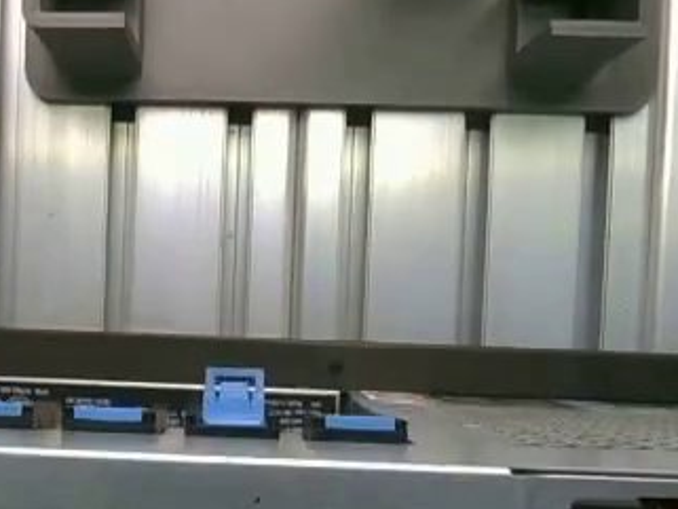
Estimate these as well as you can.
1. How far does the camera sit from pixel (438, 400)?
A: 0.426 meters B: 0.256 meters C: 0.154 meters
B
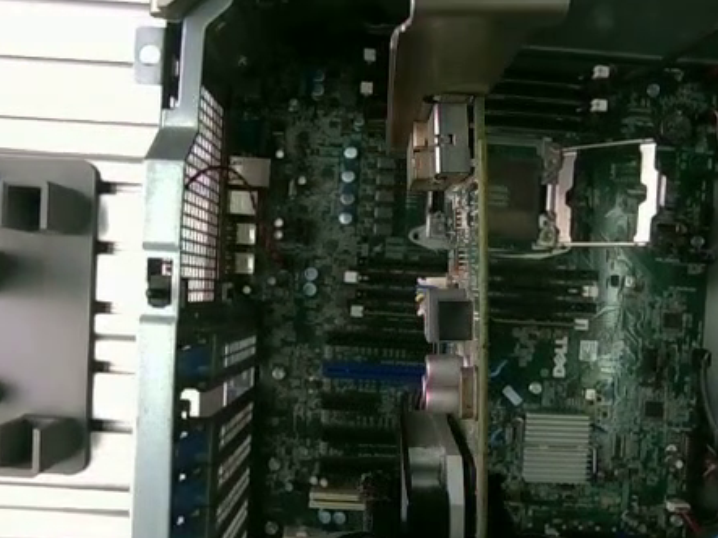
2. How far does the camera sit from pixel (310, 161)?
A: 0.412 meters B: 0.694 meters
A
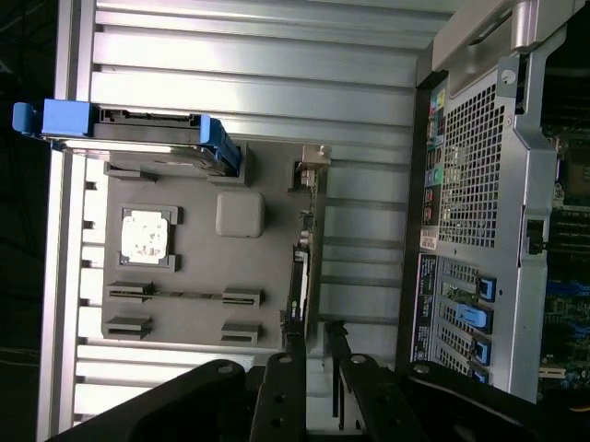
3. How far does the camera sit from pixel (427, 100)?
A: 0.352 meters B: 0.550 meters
A
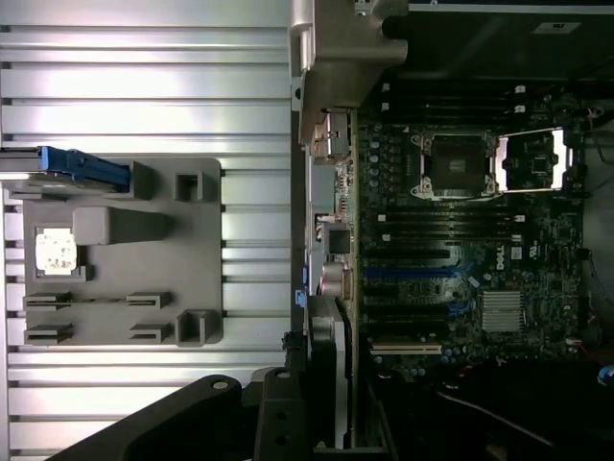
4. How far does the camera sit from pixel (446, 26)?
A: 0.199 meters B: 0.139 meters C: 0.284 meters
C
